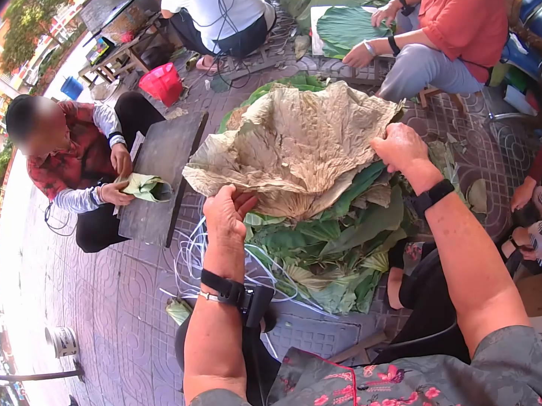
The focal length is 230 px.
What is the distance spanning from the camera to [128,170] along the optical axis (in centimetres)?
71.4

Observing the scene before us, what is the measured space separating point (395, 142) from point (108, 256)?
4.993 ft

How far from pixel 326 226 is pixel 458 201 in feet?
0.828

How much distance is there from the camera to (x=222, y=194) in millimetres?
369

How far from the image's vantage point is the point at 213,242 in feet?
1.070

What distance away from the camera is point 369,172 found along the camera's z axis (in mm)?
399

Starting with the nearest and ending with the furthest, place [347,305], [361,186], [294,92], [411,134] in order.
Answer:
1. [411,134]
2. [361,186]
3. [294,92]
4. [347,305]

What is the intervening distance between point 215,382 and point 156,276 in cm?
88.9

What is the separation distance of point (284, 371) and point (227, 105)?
1168mm

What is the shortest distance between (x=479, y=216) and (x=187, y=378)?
1083mm

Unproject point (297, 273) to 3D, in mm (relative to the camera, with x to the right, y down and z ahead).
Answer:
(88, 241, 750)

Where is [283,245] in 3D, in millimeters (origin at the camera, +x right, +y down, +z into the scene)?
(26, 94, 504)

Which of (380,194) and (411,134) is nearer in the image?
(411,134)

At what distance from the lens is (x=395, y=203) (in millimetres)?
514

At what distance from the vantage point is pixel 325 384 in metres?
0.232

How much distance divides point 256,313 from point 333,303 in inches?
20.05

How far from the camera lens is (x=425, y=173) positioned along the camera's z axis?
24.9cm

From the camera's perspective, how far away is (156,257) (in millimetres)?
1005

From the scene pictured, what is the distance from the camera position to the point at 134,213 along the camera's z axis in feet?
2.244

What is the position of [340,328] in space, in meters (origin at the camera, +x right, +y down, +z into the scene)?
(0.244, 0.450, 0.706)

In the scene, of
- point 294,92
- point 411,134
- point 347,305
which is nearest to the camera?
point 411,134

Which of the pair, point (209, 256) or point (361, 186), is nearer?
point (209, 256)

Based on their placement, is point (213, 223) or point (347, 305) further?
point (347, 305)
